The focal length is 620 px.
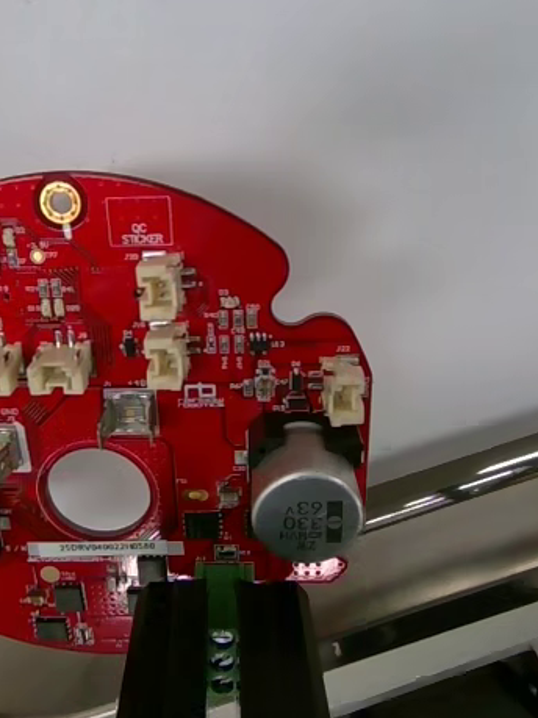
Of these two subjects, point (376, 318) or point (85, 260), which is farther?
point (376, 318)

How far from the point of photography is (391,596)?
15.5 centimetres

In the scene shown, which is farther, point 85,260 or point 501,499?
point 501,499

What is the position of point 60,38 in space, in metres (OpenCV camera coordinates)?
(-0.038, -0.059, 0.106)

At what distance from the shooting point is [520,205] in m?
0.142

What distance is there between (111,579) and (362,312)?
0.079 metres

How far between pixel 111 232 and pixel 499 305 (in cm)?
10.1

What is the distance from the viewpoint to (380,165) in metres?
0.130

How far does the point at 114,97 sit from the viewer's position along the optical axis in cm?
11.2

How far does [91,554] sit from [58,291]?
0.169 feet

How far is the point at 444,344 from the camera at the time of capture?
0.155 m

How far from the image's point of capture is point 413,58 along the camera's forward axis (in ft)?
0.401

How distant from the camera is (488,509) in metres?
0.164

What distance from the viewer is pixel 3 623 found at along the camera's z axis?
0.122 metres

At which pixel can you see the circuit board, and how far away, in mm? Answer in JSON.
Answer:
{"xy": [99, 388], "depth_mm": 103}

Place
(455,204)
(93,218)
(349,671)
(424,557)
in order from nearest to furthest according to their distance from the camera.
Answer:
(93,218), (455,204), (424,557), (349,671)

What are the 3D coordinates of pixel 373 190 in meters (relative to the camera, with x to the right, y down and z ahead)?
(0.022, -0.037, 0.133)
